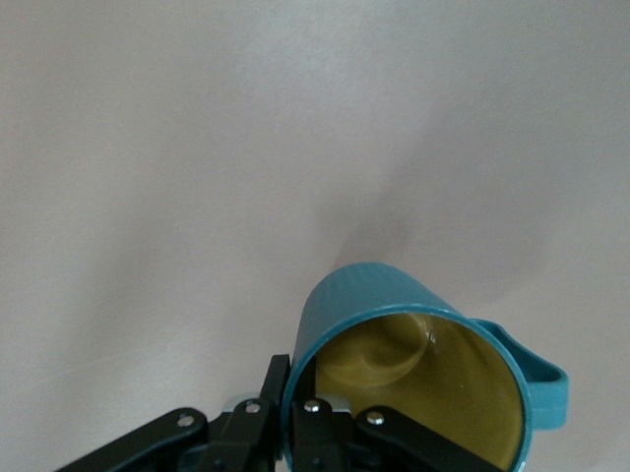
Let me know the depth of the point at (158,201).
23.7 cm
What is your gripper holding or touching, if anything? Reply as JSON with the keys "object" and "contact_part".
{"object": "blue-teal mug", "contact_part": "side wall near the rim"}
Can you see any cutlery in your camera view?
No, there is no cutlery in view.
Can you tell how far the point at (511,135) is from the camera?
22.8 cm
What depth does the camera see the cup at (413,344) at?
21.3 cm
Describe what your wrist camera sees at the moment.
A blue-teal mug with a yellowish interior is at the lower right, its open end facing the camera and its handle pointing right. Black gripper fingers with metal screws reach in from the bottom edge, one of them inside the mug. The background is a plain, pale grey surface with soft shadows.
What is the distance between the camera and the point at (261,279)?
24.4 cm
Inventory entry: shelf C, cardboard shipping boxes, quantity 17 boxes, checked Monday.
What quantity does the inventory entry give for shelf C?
17 boxes
